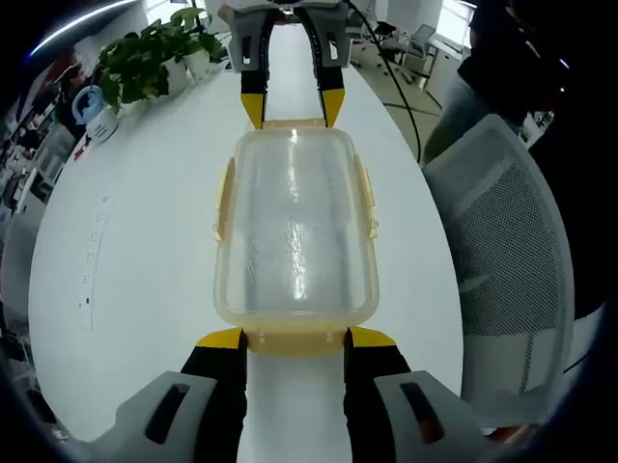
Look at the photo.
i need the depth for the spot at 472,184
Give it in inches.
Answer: 8.3 in, roughly.
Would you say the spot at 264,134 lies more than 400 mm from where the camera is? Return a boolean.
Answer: false
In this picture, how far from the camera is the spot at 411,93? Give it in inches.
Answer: I'd say 70.2 in.
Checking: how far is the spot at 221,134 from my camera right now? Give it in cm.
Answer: Roughly 31.7 cm.
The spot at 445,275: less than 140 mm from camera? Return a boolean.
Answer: false
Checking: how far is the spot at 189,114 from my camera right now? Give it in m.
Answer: The spot at 189,114 sits about 0.356 m away.
